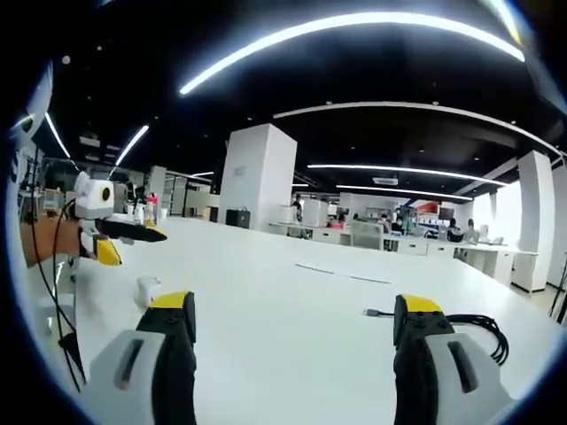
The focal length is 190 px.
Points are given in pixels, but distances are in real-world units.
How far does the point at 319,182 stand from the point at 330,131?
194.9cm

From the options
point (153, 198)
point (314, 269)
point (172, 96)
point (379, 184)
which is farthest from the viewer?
point (379, 184)

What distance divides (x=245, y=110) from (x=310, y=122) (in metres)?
1.263

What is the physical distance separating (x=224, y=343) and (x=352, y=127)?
3816 mm

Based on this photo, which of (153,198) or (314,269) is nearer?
(314,269)

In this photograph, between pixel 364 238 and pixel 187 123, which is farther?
pixel 187 123

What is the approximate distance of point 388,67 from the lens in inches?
61.17

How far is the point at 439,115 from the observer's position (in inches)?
80.19

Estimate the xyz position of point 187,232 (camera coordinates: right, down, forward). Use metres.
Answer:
(-0.594, 0.094, 0.913)

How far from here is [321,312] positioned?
27.8 centimetres

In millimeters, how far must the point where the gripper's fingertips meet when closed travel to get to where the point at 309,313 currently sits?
177

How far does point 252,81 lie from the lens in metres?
2.191

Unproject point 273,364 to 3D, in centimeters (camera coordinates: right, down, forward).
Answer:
(-2.2, 15.4, 14.7)

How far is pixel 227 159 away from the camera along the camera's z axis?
143.48 inches

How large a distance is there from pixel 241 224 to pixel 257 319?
2.923 m

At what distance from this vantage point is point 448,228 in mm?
2460

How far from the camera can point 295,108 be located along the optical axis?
2854 mm

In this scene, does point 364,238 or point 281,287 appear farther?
point 364,238

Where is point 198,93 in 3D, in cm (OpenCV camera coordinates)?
(-163.1, -206.8, 234.6)

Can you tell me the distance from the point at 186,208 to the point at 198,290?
588.3 centimetres

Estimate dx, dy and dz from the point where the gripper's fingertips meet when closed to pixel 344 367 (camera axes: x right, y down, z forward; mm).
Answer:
(42, 106, 17)

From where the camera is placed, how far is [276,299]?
0.314 metres

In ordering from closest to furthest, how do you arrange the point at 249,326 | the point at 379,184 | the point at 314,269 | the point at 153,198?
the point at 249,326 < the point at 314,269 < the point at 153,198 < the point at 379,184

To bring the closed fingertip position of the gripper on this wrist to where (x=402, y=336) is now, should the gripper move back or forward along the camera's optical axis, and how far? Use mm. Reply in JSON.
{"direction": "back", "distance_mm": 60}

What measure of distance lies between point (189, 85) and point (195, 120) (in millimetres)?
1551

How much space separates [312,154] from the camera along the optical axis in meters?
4.855

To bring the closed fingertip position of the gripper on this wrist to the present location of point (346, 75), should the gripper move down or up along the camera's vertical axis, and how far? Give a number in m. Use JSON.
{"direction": "up", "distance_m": 1.928}
